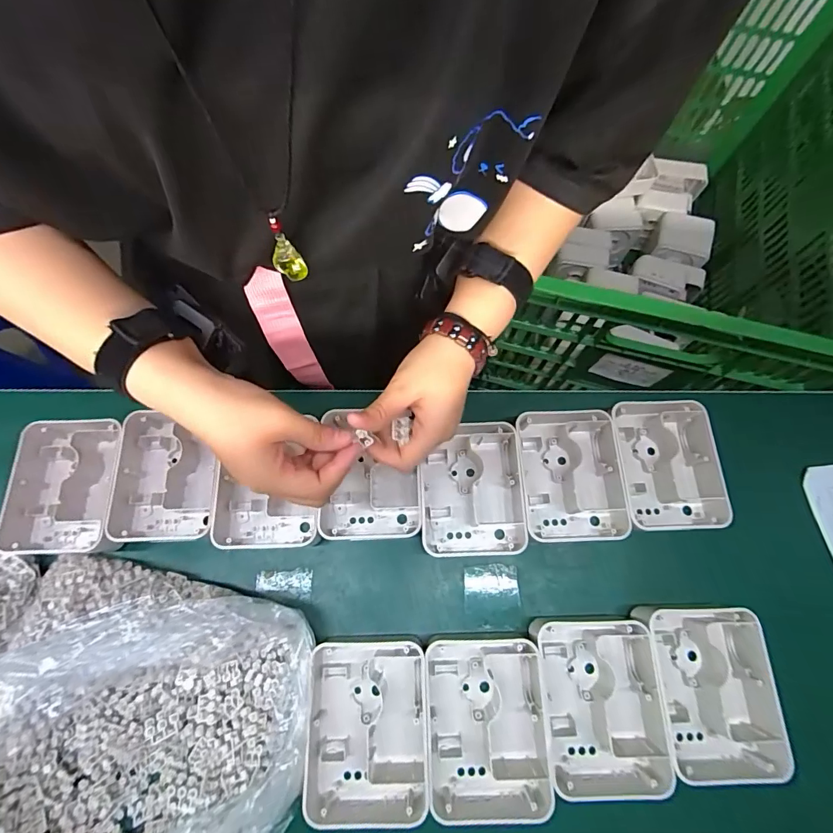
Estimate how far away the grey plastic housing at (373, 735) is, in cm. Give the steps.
Edges: (364, 642), (364, 829)
Actual size ≈ 15.9 cm
Size in the image = 829 - 642 = 187 px
Focal length ≈ 430 px
Distance = focal length · actual size / size in the image = 430 · 15.9 / 187 = 36.6 cm
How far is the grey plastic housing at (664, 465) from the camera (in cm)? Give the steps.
Edges: (671, 401), (671, 530)
Actual size ≈ 13.2 cm
Size in the image = 530 - 401 = 129 px
Distance = focal length · actual size / size in the image = 430 · 13.2 / 129 = 44.0 cm
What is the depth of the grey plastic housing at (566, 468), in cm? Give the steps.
Edges: (573, 411), (573, 541)
Actual size ≈ 13.2 cm
Size in the image = 541 - 411 = 130 px
Distance = focal length · actual size / size in the image = 430 · 13.2 / 130 = 43.7 cm
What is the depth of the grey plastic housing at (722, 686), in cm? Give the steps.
Edges: (694, 608), (737, 785)
Actual size ≈ 15.9 cm
Size in the image = √((737 - 694)² + (785 - 608)²) = 182 px
Distance = focal length · actual size / size in the image = 430 · 15.9 / 182 = 37.6 cm
